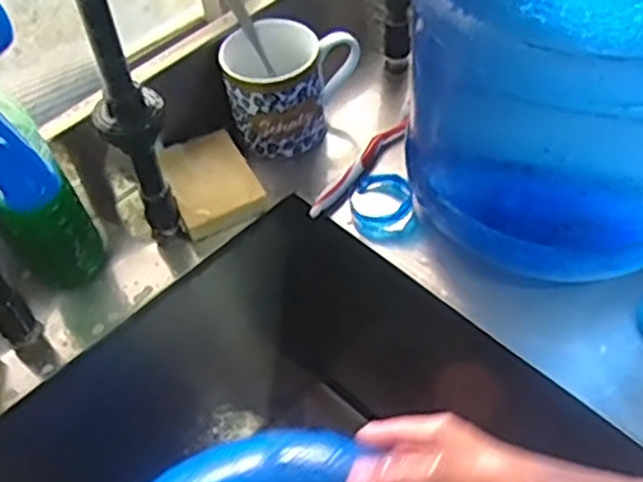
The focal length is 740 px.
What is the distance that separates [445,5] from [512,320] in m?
0.254

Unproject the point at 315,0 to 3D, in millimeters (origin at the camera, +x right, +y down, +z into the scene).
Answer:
(-7, -282, 878)

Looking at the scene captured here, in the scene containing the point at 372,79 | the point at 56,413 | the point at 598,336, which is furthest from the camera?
the point at 56,413

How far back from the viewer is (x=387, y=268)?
2.115ft

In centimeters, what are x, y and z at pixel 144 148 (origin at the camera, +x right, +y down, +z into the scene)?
(-13.8, -7.3, 58.6)

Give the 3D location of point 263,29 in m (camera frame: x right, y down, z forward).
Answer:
(-0.055, -0.199, 0.703)

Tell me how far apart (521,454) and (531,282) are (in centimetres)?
25.4

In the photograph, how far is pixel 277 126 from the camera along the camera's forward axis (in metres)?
0.693

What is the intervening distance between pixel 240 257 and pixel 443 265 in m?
0.409

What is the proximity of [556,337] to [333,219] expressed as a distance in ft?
0.718

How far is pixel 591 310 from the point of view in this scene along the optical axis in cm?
59.5

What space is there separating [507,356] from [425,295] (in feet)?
0.271

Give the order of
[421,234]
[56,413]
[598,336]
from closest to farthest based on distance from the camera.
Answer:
[598,336]
[421,234]
[56,413]

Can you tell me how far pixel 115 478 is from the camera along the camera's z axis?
35.59 inches

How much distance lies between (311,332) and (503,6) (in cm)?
57.9

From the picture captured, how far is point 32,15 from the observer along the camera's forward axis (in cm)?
70.6

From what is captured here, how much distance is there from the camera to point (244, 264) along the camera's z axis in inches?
38.61

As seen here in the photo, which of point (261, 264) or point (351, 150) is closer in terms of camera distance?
point (351, 150)

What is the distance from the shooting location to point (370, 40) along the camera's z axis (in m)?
0.834

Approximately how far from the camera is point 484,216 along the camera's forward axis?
577 mm

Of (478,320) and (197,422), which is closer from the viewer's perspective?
(478,320)

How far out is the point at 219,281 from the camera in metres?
0.983

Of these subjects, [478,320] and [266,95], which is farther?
[266,95]
